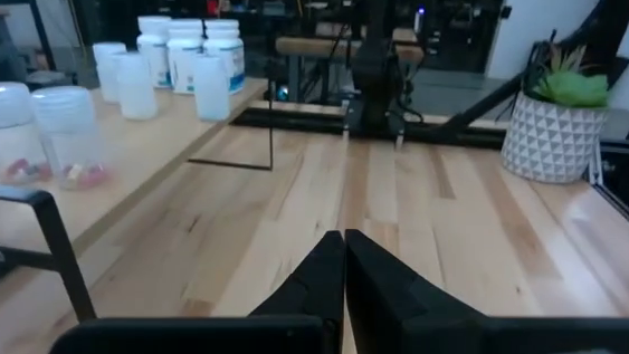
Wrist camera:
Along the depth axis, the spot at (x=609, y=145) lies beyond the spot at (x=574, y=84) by 14.3cm.
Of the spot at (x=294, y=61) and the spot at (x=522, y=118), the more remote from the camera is the spot at (x=294, y=61).
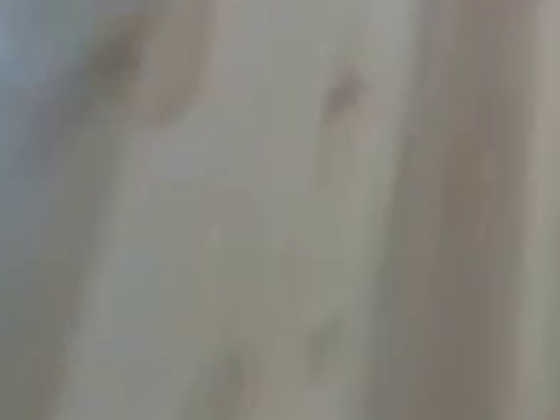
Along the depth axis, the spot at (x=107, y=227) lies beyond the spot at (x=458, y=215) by 5.9cm.
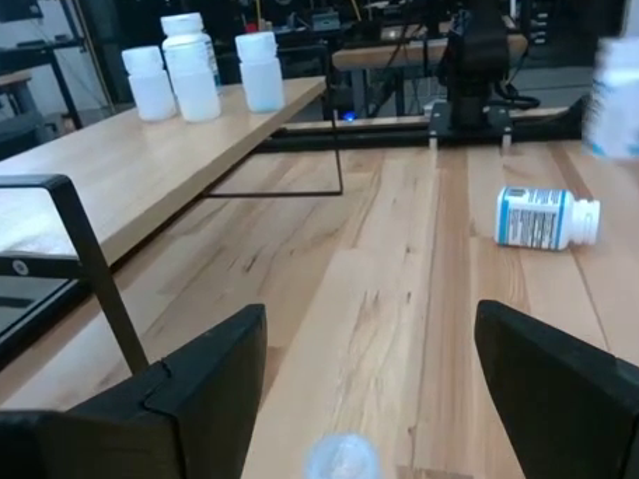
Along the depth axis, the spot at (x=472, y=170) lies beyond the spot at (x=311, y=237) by 10.6cm.
